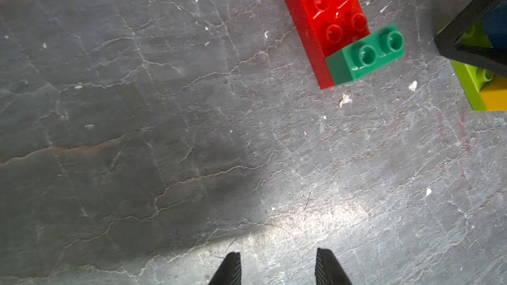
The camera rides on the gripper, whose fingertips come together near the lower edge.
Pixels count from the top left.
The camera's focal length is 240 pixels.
1. Tell me the sideways distance I'd have to cover to line up with the red brick at <323, 2>. Measure in inches.
0.9 inches to the right
2. find the forward offset of the dark-green brick at <367, 55> from the fingertips along the tool axis
Measure in inches.
2.0 inches
3. The dark-green brick at <367, 55> is on the left or the right of the end effector?
right
4. How deep is the red brick at <323, 2> relative to the fingertips, in the gripper's pointing direction? Measure in inches.
3.0 inches
